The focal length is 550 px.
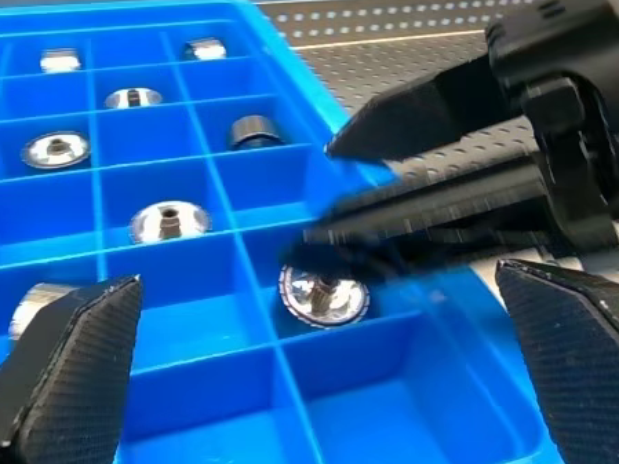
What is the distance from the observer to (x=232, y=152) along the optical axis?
25.8 centimetres

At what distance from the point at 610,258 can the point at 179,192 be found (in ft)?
0.601

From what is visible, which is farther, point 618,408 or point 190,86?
point 190,86

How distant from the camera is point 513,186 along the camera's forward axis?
136 millimetres

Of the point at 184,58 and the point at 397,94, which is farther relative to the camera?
the point at 184,58

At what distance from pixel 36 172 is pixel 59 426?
0.228 meters

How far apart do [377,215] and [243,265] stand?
8.0 centimetres

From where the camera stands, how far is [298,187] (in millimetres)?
279

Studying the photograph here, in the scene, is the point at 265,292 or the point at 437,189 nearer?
the point at 437,189

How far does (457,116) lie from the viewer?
0.181 m

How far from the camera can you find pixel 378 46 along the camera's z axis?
58.4cm

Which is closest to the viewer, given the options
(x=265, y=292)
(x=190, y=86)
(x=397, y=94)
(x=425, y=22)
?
(x=397, y=94)

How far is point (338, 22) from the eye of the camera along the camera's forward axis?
22.75 inches

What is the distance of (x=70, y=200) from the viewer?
0.247 m

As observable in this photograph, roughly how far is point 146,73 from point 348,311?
189 millimetres

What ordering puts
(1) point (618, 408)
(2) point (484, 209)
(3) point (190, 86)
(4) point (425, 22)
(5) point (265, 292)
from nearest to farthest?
(1) point (618, 408)
(2) point (484, 209)
(5) point (265, 292)
(3) point (190, 86)
(4) point (425, 22)

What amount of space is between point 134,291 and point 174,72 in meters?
0.243

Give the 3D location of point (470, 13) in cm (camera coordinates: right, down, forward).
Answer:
(18.8, -25.6, 63.5)

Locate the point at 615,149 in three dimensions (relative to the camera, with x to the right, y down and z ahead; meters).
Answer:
(0.074, -0.020, 0.135)

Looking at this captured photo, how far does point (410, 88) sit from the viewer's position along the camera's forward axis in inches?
7.25

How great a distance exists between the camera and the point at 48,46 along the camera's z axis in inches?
13.19

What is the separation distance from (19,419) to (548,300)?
78 mm

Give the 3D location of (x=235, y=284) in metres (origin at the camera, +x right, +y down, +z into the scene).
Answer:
(-0.033, 0.023, 0.241)
